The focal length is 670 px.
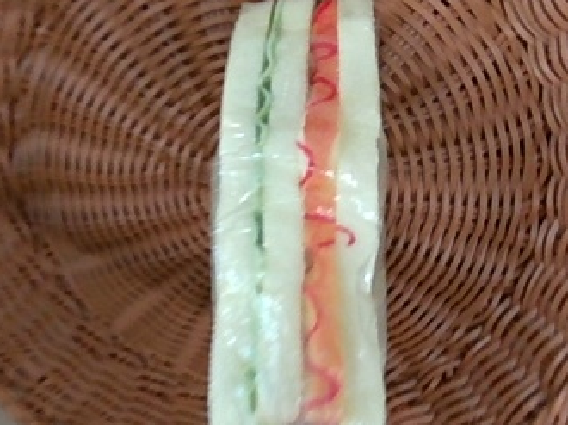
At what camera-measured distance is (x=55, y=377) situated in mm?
299

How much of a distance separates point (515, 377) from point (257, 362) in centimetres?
13.6

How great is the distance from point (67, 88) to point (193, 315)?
116 mm

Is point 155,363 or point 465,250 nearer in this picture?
point 465,250

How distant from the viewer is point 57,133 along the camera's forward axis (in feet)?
0.933

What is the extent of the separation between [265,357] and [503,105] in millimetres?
143

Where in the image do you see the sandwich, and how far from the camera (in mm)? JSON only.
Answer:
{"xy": [296, 238], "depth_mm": 192}

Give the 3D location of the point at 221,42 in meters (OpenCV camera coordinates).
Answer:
(-0.025, -0.067, 0.268)

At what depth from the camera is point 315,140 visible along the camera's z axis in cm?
20.2

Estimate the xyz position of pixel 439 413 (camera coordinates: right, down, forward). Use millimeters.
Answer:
(68, 88, 286)

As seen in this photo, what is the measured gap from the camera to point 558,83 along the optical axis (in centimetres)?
24.5

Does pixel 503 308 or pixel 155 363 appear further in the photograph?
pixel 155 363

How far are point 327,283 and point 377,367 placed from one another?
28 millimetres

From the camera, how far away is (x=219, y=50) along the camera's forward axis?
0.882 ft

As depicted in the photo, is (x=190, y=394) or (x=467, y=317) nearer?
(x=467, y=317)

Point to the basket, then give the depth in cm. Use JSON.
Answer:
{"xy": [24, 178], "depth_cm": 29.1}

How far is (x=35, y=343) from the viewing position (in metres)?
0.297

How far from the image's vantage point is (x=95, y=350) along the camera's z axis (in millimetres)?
309

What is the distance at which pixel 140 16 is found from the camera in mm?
264
